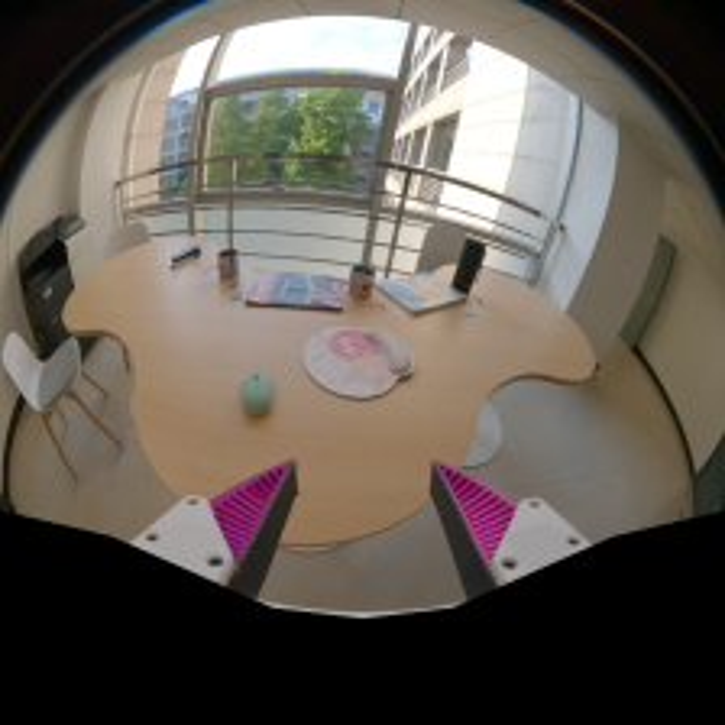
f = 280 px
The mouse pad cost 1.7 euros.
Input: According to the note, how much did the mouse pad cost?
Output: 1.7 euros
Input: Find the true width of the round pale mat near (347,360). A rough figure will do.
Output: 0.23 meters.
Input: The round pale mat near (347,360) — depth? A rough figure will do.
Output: 0.62 meters.
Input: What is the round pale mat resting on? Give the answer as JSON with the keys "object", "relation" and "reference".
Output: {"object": "round pale mat", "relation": "on", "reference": "wooden table"}
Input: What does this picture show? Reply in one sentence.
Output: A fisheye view shows a gripper with two pink-ribbed fingers in front of a curvy wooden table holding a few small items, with a large window behind it.
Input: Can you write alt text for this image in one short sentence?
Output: Gripper fingers facing a wavy-edged table by a bright window.
